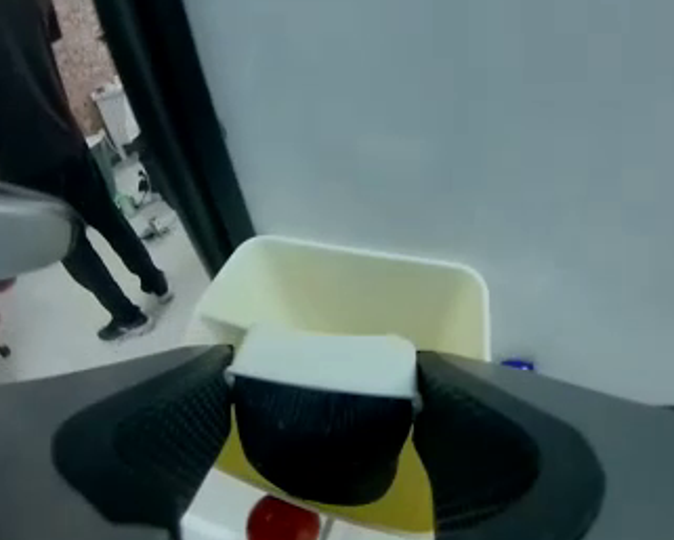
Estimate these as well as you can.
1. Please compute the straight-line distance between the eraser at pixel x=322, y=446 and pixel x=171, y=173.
4.8 in.
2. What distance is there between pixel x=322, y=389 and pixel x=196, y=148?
4.3 in.
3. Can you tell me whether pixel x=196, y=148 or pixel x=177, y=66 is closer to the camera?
Pixel x=177, y=66.
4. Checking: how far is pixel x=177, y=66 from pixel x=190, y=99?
0.6 in.
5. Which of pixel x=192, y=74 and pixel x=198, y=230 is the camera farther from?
Pixel x=198, y=230.
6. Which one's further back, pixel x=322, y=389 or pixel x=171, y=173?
Pixel x=171, y=173.
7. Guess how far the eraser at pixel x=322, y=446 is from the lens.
3.7 in.
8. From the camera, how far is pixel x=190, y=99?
4.3 in.
